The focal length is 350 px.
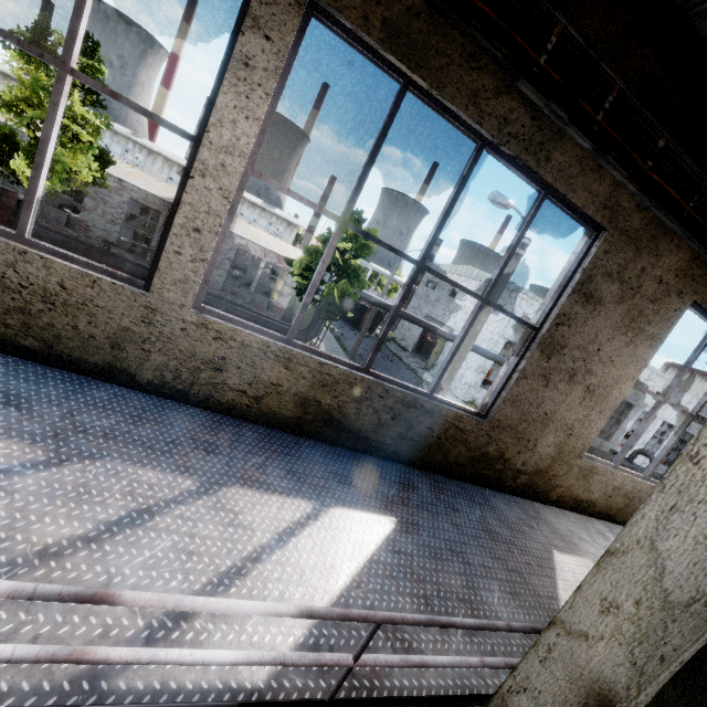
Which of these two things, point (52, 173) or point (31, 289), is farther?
point (52, 173)

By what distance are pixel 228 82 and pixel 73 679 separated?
3594 mm

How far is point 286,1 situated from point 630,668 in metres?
4.26

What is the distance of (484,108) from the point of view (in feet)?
10.6

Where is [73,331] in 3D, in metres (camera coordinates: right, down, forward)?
(-2.38, -0.18, 3.01)

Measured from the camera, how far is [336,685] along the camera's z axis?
1.58 m

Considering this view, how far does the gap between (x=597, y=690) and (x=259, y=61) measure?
4.12 meters

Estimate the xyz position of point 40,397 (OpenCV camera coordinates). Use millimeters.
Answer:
(-2376, 331, 2682)

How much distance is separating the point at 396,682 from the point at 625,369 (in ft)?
16.0

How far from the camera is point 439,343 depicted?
120 feet

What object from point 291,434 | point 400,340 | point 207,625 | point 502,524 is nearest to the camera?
point 207,625

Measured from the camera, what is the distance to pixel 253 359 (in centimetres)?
350

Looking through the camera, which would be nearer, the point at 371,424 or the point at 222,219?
the point at 222,219

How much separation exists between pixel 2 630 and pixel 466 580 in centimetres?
298

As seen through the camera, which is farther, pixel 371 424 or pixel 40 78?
pixel 40 78

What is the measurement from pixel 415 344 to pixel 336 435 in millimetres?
37801

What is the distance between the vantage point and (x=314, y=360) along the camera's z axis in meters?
3.67

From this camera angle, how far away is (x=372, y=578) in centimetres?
256

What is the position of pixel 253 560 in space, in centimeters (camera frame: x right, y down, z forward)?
(-63, 131, 224)

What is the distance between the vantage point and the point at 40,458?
7.23ft

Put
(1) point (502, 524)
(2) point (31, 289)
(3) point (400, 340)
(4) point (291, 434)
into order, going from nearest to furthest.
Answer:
(2) point (31, 289) → (4) point (291, 434) → (1) point (502, 524) → (3) point (400, 340)

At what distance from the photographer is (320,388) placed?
380cm

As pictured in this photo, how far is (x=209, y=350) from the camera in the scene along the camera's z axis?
335 centimetres
